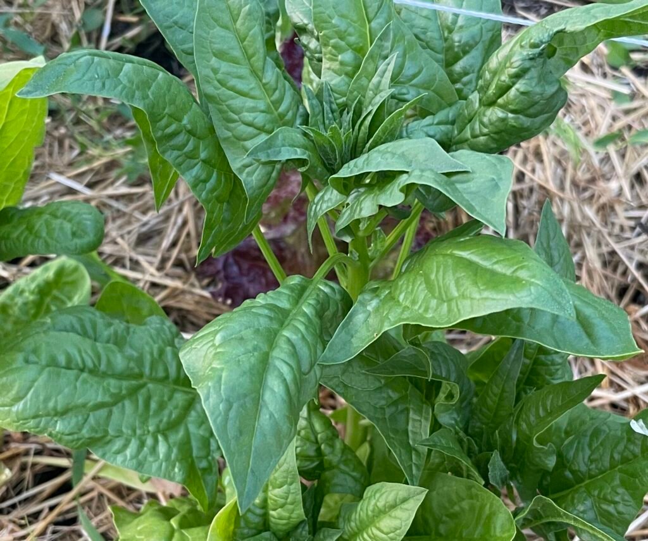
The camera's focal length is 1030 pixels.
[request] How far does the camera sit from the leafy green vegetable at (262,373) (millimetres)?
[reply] Maybe 350 mm.
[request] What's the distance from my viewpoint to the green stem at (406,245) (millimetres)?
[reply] 501 mm.
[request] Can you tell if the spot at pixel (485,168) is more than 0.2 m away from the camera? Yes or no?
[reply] yes
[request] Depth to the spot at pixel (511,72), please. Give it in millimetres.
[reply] Approximately 379 mm.
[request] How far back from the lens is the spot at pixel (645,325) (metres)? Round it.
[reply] 0.66 m from the camera.
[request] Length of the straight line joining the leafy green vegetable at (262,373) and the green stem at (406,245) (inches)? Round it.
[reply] It's about 7 in.
